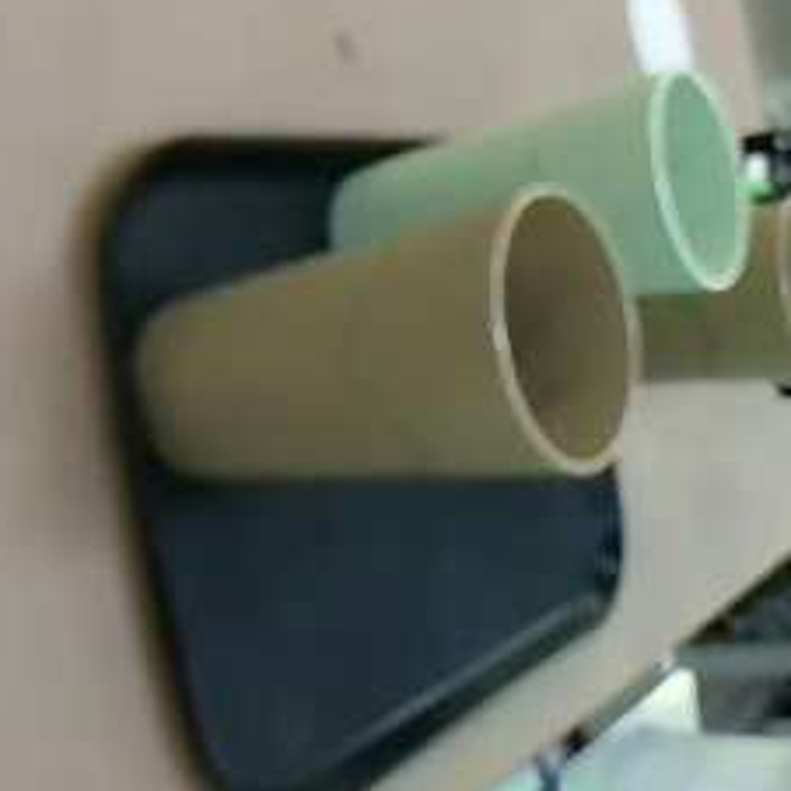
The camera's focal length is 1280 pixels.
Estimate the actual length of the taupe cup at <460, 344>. ~168 mm
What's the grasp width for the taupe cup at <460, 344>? ~71 mm
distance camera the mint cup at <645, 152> ~448 mm
